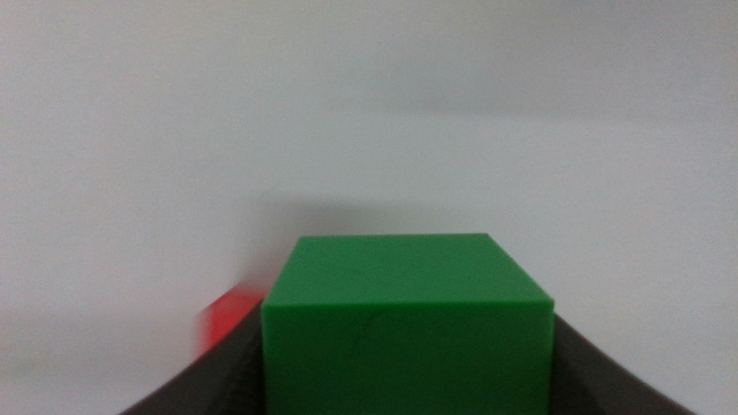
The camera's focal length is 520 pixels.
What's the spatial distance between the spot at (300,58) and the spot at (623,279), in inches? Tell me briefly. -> Around 7.4 inches.
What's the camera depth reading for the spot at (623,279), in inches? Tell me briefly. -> Estimated at 10.0 inches.
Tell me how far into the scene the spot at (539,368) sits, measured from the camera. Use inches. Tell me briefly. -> Estimated at 3.9 inches.
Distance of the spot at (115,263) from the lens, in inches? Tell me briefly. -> The camera is 9.5 inches from the spot at (115,263).
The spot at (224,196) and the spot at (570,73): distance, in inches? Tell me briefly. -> That's roughly 6.9 inches.
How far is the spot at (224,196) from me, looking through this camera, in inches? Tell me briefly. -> Roughly 9.6 inches.
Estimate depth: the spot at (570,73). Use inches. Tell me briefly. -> 9.9 inches, roughly.
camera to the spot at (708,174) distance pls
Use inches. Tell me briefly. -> Approximately 10.1 inches.
